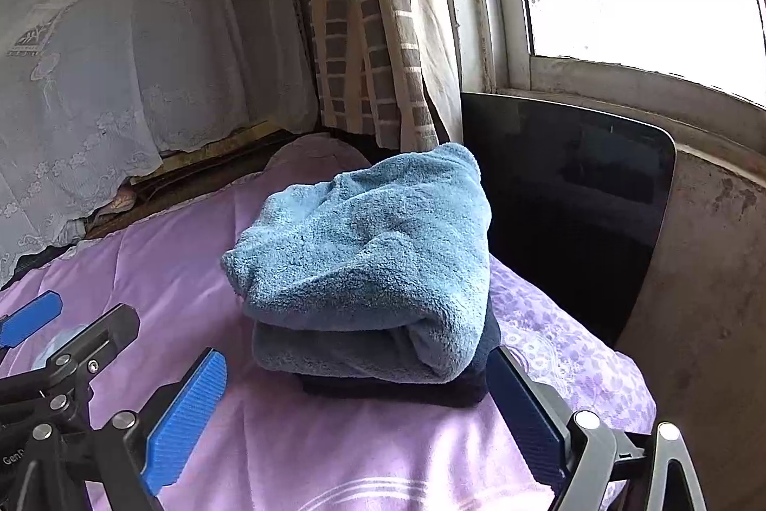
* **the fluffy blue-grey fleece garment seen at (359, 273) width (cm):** 17.2
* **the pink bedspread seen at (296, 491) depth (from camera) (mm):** 195
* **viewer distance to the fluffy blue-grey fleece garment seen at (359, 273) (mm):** 194
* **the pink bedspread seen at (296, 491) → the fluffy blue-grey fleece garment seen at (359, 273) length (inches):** 6.6
